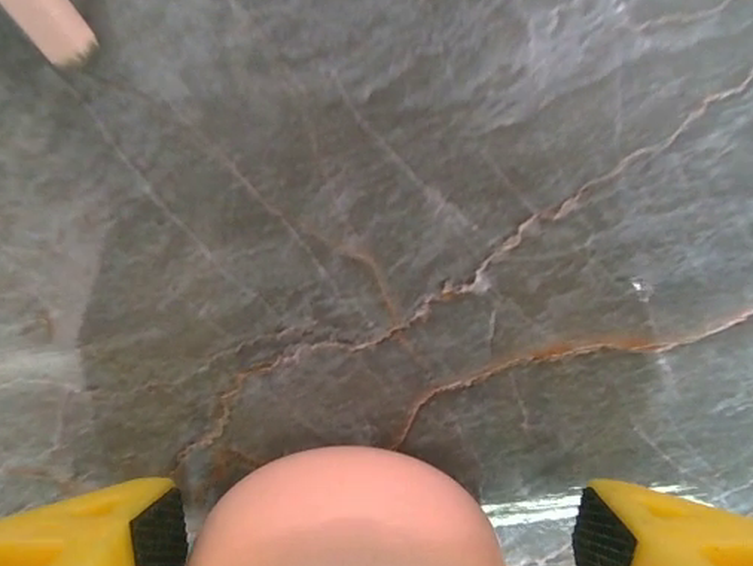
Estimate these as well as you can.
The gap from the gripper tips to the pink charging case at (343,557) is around 0.016 m.
